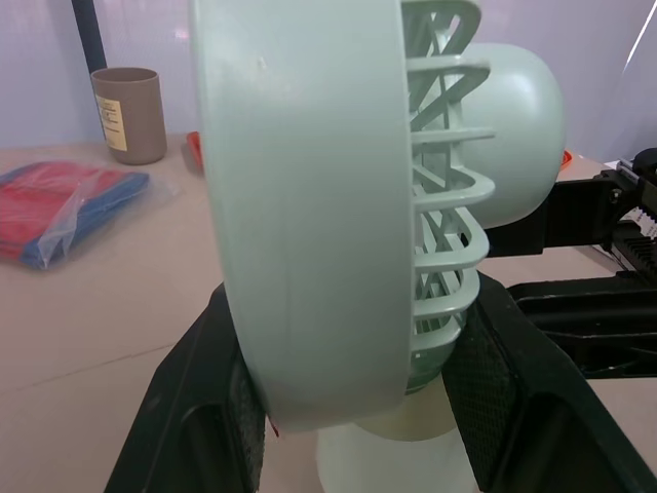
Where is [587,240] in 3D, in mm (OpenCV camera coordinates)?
(97, -2, 149)

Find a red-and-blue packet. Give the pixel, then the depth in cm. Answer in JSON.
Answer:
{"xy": [62, 196], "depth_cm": 35.9}

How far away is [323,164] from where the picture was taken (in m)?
0.054

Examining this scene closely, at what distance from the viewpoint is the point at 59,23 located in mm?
541

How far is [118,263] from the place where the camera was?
1.108ft

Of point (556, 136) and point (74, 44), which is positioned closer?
point (556, 136)

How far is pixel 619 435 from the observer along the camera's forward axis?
5.5cm

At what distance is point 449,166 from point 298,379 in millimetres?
45

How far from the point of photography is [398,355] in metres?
0.061

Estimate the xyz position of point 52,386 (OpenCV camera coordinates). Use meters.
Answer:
(-0.165, 0.085, 0.239)

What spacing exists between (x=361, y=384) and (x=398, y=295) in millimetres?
16

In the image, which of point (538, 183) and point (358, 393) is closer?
point (358, 393)

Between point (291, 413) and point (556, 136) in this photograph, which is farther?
point (556, 136)

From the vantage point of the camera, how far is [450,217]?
73mm

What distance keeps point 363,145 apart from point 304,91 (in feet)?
0.035

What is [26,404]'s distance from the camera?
22.8 centimetres

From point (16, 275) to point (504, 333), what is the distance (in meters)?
0.371

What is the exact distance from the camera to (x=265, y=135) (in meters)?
0.053
